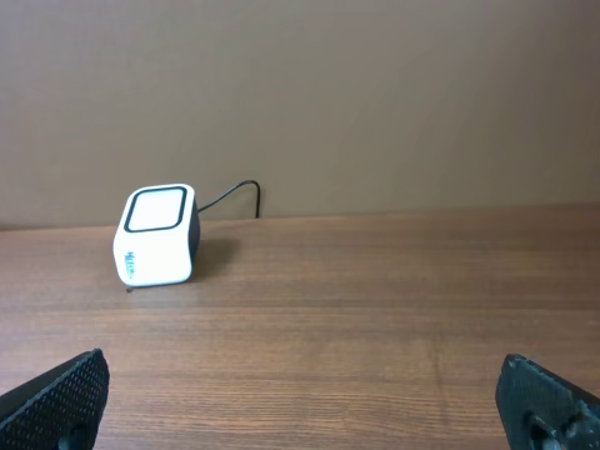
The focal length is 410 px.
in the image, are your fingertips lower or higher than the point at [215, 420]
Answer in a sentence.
In the image, the fingertips appear higher than the point at [215, 420].

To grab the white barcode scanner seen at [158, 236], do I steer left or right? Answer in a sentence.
For alignment with the white barcode scanner seen at [158, 236], the direction of travel is left.

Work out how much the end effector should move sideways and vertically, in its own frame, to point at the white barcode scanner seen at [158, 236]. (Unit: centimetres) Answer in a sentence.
To line the gripper up with the white barcode scanner seen at [158, 236] in its own frame, it should move 17.1 centimetres left and 13.9 centimetres down.

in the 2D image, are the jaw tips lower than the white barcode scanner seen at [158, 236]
Yes.

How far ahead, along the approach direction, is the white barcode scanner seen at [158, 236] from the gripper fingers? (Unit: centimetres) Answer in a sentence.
The forward offset of the white barcode scanner seen at [158, 236] from the gripper's fingertips along the tool axis is 35.1 centimetres.

